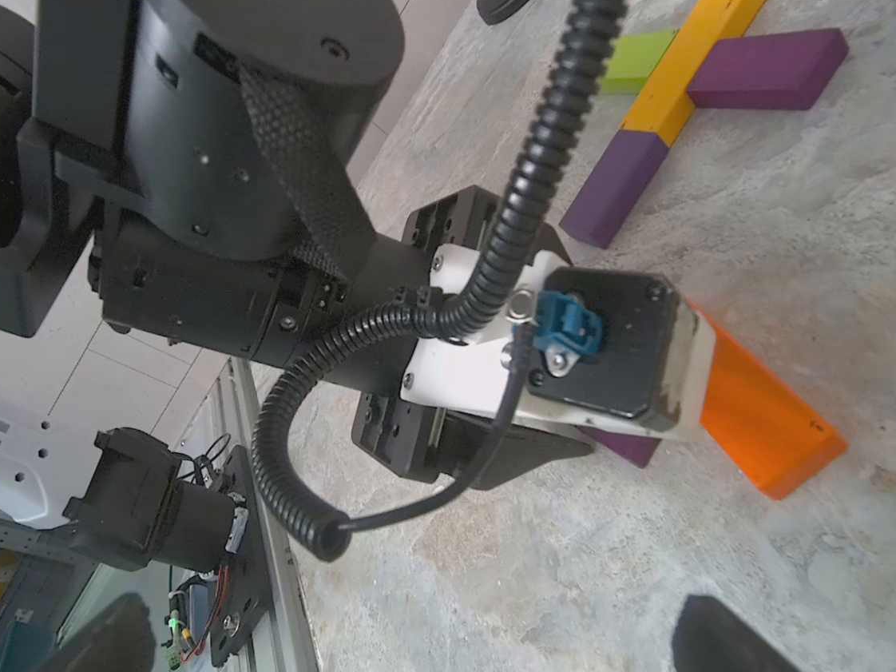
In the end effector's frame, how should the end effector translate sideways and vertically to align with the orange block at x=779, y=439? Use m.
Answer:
right by 0.123 m / down by 0.029 m
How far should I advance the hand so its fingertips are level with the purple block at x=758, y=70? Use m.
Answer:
0.213 m
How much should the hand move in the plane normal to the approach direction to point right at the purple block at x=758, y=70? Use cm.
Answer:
right by 16.2 cm / up by 6.9 cm
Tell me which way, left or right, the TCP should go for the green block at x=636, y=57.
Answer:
right
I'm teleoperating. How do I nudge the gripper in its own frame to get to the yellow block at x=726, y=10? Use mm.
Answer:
right by 166 mm / up by 93 mm / forward by 263 mm
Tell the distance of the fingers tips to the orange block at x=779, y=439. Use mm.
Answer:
151 mm
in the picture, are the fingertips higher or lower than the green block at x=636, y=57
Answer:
lower
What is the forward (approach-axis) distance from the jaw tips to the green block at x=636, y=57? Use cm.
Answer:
30.0 cm
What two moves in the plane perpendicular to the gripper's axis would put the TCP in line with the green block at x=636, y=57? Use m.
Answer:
right by 0.135 m / up by 0.070 m
